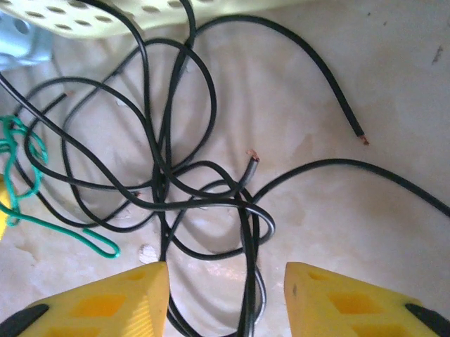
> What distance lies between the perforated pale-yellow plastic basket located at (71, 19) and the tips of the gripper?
152 mm.
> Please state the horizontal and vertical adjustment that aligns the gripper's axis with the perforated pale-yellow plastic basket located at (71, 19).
Left: 82 mm, then up: 82 mm.
